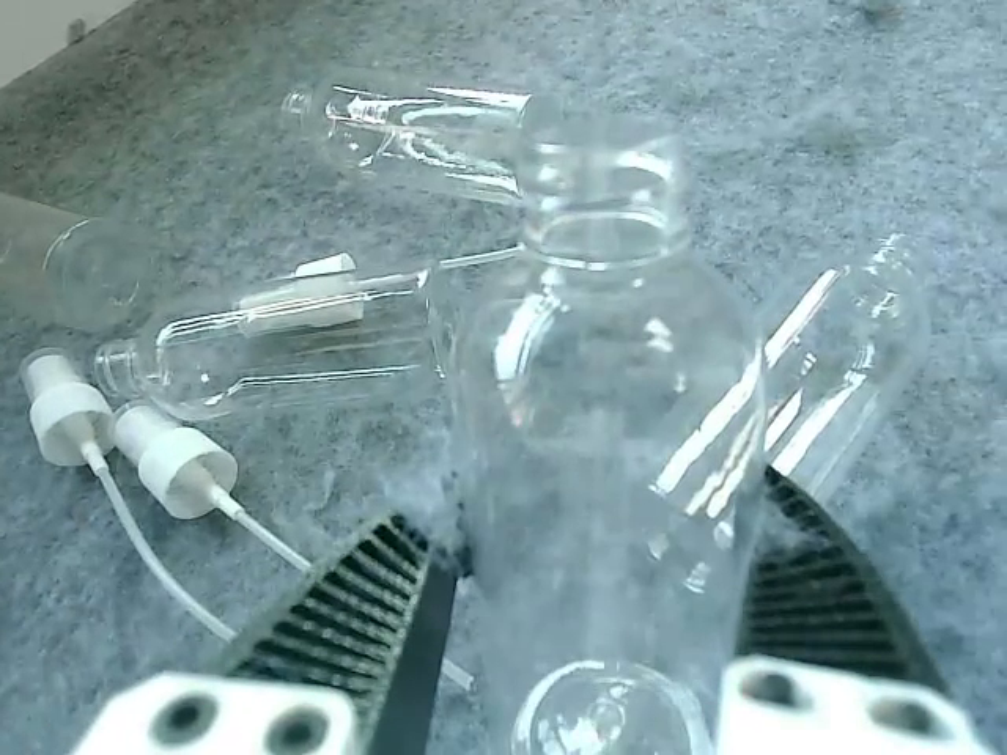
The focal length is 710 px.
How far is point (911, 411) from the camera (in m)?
0.192
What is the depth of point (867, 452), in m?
0.188
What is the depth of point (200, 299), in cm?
26.6
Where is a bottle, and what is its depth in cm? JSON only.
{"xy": [844, 346], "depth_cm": 20.7}
